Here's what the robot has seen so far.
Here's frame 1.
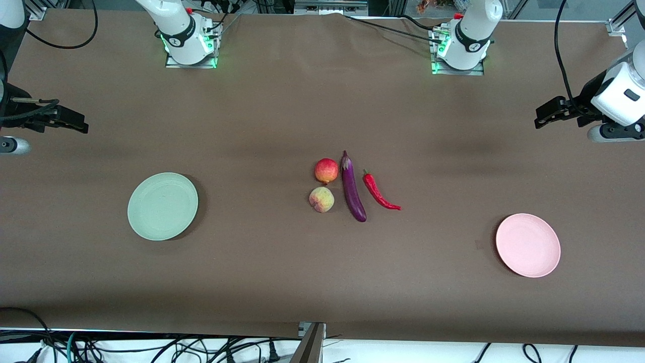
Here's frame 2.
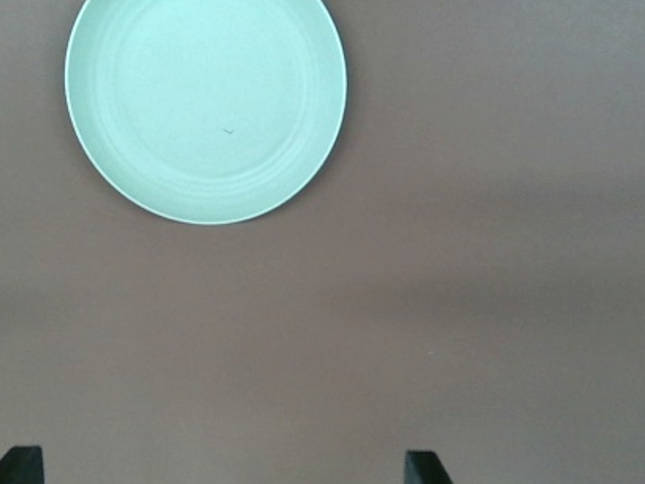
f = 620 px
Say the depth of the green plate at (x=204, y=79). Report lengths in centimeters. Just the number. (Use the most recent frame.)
50.2
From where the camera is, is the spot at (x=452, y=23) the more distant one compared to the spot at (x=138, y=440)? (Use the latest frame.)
No
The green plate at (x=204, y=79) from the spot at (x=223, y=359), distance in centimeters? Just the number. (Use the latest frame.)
25.9
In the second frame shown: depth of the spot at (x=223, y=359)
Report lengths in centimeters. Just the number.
58.1
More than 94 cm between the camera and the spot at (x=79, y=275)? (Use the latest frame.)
No
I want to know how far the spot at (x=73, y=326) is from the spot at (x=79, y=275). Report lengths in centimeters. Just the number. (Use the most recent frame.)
5.2
